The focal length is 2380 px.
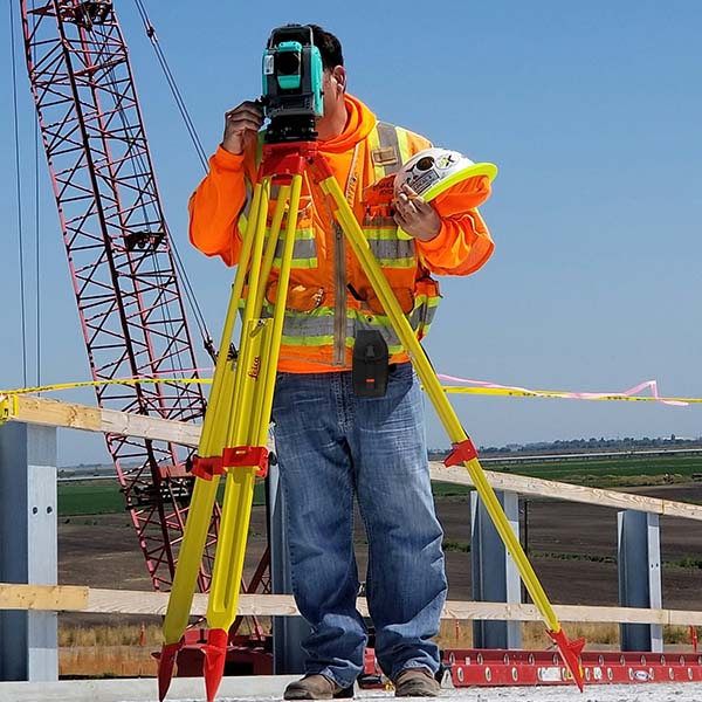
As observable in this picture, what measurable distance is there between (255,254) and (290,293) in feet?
1.31

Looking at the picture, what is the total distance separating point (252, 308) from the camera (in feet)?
19.0

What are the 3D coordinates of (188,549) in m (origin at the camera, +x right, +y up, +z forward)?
(-0.39, -0.48, 5.76)

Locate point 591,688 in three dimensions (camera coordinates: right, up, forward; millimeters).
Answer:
(705, -989, 6964)

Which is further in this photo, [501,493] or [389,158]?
[501,493]

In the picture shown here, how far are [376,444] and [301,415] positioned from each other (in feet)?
0.77

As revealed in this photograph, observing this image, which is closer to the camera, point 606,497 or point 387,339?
point 387,339

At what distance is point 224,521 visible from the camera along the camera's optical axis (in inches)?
214

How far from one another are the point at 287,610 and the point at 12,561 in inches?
58.1

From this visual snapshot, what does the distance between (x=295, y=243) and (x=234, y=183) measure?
9.0 inches

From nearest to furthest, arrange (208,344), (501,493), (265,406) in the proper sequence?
1. (265,406)
2. (501,493)
3. (208,344)

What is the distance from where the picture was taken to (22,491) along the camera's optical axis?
6.89 metres

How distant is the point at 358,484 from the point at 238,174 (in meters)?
0.92

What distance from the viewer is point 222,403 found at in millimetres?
5820

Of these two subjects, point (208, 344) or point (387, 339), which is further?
point (208, 344)

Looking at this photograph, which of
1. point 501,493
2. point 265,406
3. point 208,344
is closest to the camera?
point 265,406

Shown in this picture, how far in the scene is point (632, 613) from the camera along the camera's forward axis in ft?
37.4

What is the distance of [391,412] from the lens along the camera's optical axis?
6.35 metres

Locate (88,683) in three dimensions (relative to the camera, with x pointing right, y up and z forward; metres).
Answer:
(-0.73, -0.93, 6.63)

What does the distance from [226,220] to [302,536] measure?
2.88ft

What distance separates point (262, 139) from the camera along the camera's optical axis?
20.3 feet

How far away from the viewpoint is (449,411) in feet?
20.1

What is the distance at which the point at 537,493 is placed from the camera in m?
10.4
